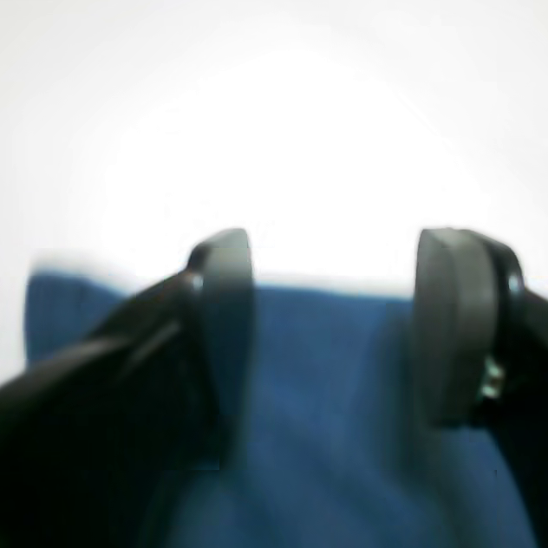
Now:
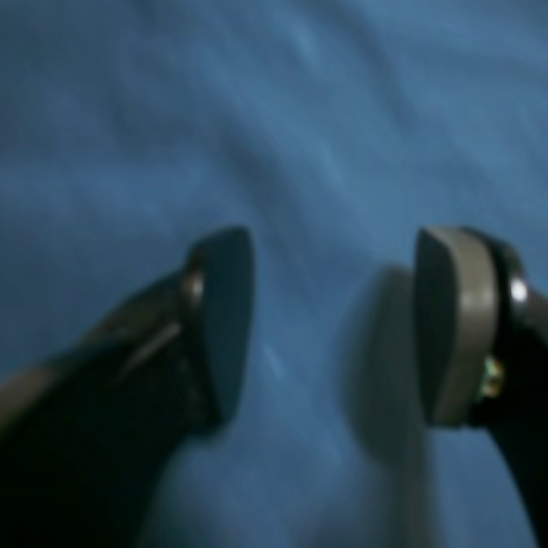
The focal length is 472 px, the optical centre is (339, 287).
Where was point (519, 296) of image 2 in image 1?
on the gripper
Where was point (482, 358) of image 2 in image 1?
on the gripper
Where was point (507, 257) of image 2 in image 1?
on the gripper
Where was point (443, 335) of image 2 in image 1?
on the gripper
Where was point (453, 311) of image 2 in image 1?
on the gripper
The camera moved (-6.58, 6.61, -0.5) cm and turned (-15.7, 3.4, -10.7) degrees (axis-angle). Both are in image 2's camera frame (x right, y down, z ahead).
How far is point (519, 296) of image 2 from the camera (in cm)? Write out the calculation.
Same point in image 1: it moves with the camera, so can't triangulate
Depth ≈ 8.6 cm
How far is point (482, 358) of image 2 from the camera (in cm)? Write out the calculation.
Same point in image 1: it moves with the camera, so can't triangulate
Depth ≈ 8.9 cm
